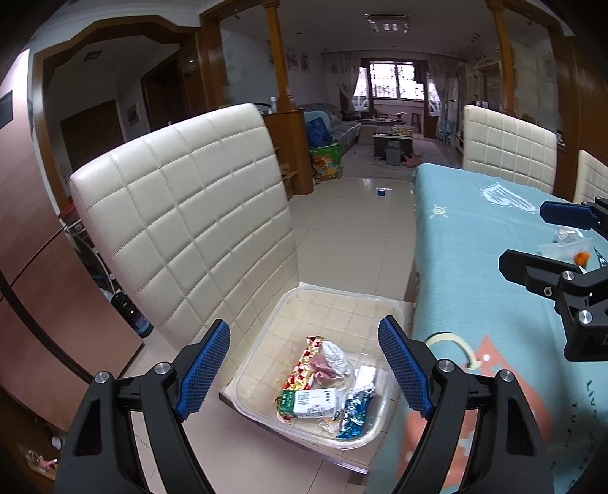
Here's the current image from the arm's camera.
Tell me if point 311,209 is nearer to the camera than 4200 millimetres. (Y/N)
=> Y
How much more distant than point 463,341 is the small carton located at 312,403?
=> 184 millimetres
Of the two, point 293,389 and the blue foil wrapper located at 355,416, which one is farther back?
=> Point 293,389
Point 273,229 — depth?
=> 508 millimetres
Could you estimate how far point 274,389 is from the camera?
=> 439 millimetres
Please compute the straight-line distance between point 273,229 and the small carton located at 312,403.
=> 361 millimetres
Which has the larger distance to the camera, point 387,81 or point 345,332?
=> Point 387,81
